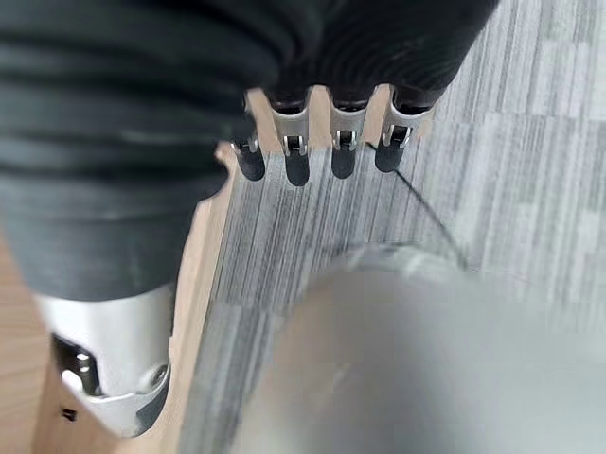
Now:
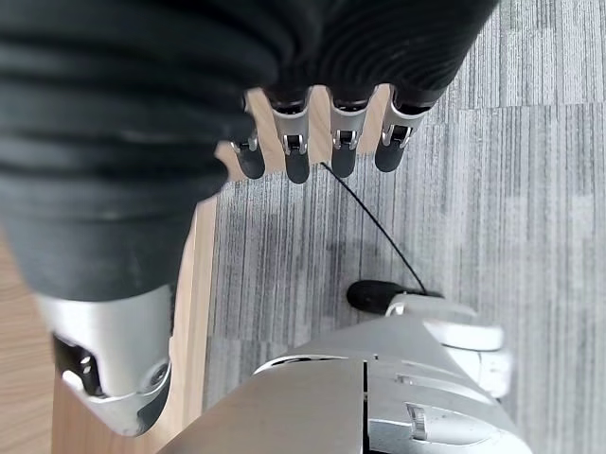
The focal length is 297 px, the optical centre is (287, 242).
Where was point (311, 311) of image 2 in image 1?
[312, 289]
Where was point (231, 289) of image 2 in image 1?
[238, 258]
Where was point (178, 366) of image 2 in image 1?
[179, 326]
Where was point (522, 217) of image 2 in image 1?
[531, 224]
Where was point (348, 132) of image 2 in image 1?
on the gripper
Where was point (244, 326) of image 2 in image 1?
[246, 295]
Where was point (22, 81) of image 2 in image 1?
on the gripper
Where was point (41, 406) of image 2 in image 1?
[42, 343]
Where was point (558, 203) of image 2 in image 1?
[567, 215]
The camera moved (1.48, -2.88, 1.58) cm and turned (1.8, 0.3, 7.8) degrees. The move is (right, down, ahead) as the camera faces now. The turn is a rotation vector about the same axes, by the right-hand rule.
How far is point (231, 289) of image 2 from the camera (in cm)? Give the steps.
In image 1: (238, 258)
Lens distortion: small
Without the rotation = (238, 258) rotated by (-1.8, -0.3, -7.8) degrees = (240, 274)
Parallax in y = 274 - 289 = -15 px
Pixels from centre = 274 - 242 = 32 px
Depth = (focal length * move down - pixels from centre * move ahead) / parallax = (297 * (-2.88) - 32 * 1.58) / (-15) = (-855.36 - 50.56) / (-15) = -905.92 / (-15) = 60.4 cm
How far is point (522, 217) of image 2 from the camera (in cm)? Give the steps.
In image 1: (531, 224)
Lens distortion: small
Without the rotation = (531, 224) rotated by (-1.8, -0.3, -7.8) degrees = (524, 201)
Parallax in y = 201 - 217 = -16 px
Pixels from centre = 201 - 242 = -41 px
Depth = (focal length * move down - pixels from centre * move ahead) / parallax = (297 * (-2.88) - (-41) * 1.58) / (-16) = (-855.36 - (-64.78)) / (-16) = -790.58 / (-16) = 49.4 cm
